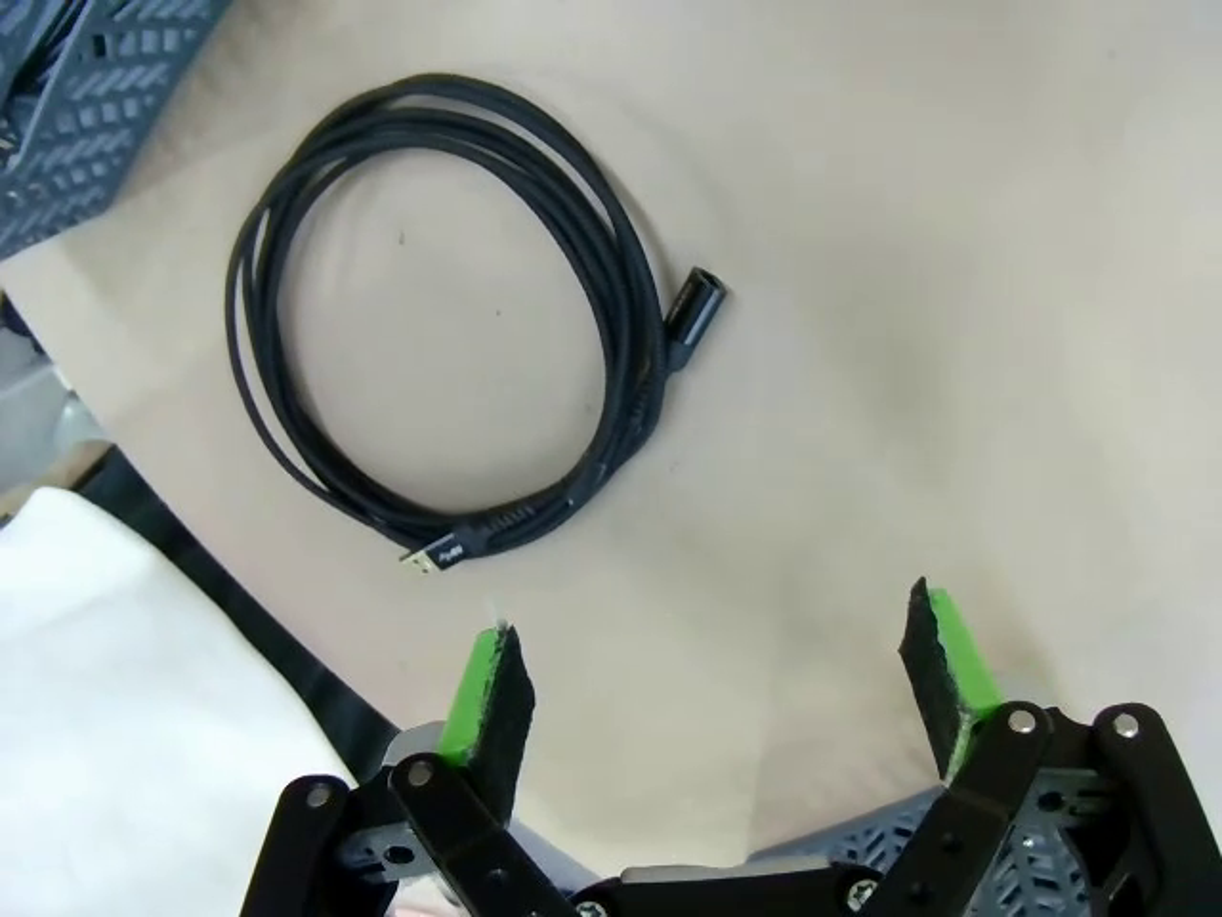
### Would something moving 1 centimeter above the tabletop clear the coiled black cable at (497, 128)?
no

